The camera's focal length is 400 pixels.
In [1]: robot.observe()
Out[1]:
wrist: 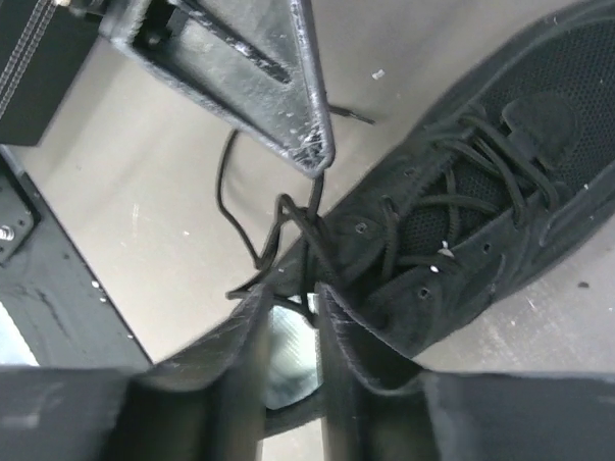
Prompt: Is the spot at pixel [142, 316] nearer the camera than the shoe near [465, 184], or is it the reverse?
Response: shoe near [465, 184]

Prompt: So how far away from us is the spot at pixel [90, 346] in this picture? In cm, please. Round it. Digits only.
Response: 35

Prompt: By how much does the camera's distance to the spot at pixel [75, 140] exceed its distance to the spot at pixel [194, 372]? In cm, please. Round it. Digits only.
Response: 26

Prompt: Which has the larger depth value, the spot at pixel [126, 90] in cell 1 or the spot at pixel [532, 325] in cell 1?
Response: spot at pixel [126, 90] in cell 1

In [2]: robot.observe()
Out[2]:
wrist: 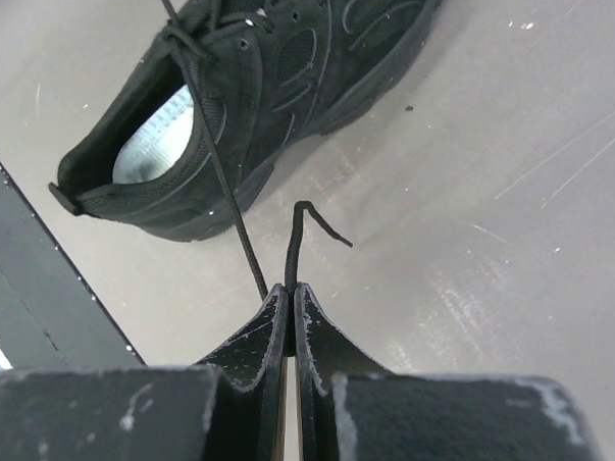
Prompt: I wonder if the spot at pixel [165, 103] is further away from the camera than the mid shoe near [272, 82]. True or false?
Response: True

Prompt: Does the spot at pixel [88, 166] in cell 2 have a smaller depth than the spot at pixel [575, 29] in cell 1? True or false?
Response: False

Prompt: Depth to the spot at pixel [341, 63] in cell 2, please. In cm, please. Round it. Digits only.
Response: 22

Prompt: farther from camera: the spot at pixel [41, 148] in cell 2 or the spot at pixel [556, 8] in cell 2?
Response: spot at pixel [41, 148] in cell 2

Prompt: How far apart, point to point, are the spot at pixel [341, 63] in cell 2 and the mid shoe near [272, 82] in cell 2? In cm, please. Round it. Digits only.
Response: 4

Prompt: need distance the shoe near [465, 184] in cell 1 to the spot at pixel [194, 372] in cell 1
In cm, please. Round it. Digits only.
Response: 13

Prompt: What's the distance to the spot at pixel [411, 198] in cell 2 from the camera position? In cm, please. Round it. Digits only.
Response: 27

